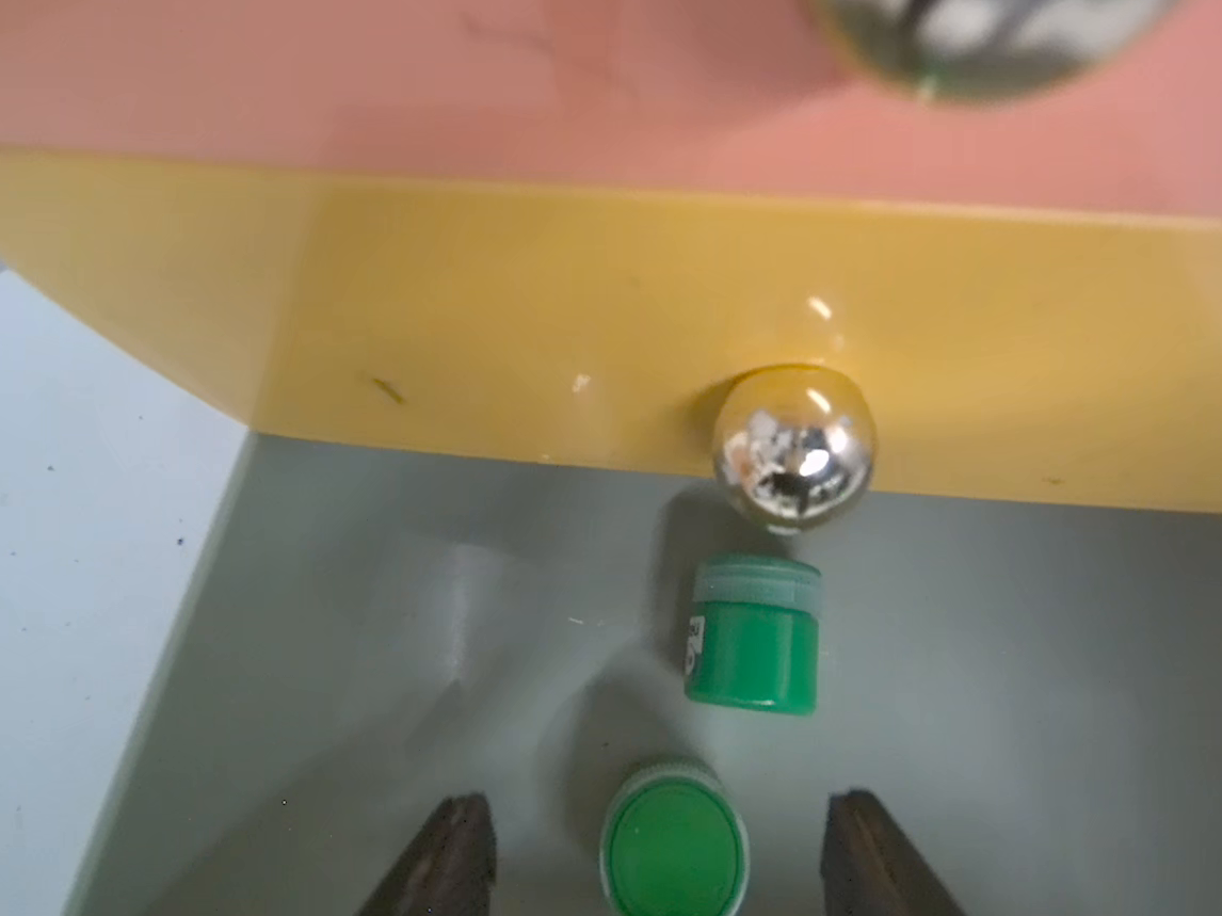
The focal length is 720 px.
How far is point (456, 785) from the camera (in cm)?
20.7
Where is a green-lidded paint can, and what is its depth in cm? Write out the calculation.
Position in the image: (677, 849)
Opposite edges: (600, 854), (748, 854)
Size in the image = 748 - 600 = 148 px
Actual size ≈ 3.4 cm
Depth = focal length · actual size / size in the image = 720 · 3.4 / 148 = 16.5 cm
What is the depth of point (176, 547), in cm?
24.3
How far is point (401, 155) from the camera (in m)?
0.063
